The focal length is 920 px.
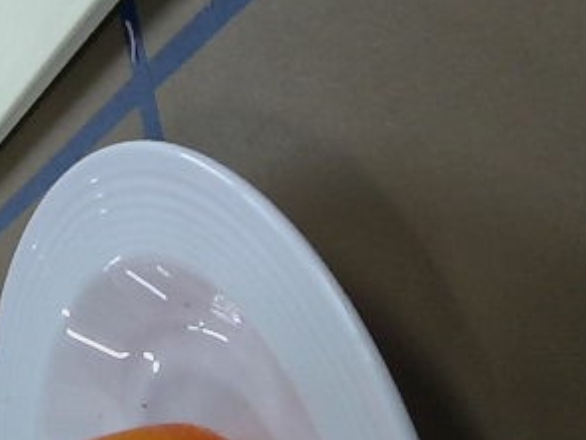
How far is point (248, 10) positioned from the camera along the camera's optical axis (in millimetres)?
248

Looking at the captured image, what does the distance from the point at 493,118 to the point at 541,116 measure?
0.011 metres

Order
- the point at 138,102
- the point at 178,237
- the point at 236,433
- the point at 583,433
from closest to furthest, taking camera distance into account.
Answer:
1. the point at 583,433
2. the point at 178,237
3. the point at 236,433
4. the point at 138,102

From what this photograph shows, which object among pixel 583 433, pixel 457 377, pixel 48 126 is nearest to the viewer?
pixel 583 433

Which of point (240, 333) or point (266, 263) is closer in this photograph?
point (266, 263)

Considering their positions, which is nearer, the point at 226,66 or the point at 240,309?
the point at 240,309

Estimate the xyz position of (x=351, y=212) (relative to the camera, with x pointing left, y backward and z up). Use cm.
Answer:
(-1.4, -21.9, 0.2)

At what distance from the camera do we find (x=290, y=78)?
0.235 meters

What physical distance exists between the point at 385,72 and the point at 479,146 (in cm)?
3.1

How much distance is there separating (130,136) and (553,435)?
0.174m

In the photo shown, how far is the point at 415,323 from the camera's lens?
8.06 inches

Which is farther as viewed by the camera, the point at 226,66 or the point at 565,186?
the point at 226,66

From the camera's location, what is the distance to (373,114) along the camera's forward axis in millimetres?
213

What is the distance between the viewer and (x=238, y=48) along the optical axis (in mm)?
253

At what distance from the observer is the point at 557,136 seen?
0.577ft

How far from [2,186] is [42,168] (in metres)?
0.044

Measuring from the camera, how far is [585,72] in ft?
0.560

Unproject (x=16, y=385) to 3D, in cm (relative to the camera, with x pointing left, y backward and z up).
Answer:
(9.3, -30.2, -5.6)

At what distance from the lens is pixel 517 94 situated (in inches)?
7.17

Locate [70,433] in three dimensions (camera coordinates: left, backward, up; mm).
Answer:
(72, -295, -70)

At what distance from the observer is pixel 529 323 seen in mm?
182

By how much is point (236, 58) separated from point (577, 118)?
0.108m

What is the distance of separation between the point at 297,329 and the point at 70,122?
185 millimetres
